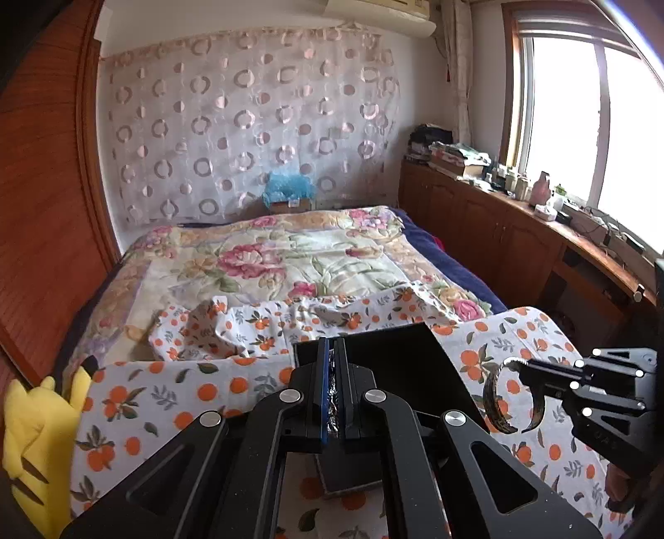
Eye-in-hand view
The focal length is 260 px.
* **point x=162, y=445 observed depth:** 16.1 centimetres.
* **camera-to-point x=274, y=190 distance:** 181.5 centimetres.
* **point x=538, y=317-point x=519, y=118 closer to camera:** Point x=538, y=317.
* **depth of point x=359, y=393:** 8.4 centimetres.
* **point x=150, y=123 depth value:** 121.8 centimetres.
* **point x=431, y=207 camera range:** 177.5 centimetres.
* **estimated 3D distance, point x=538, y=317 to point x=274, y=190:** 184.4 centimetres.
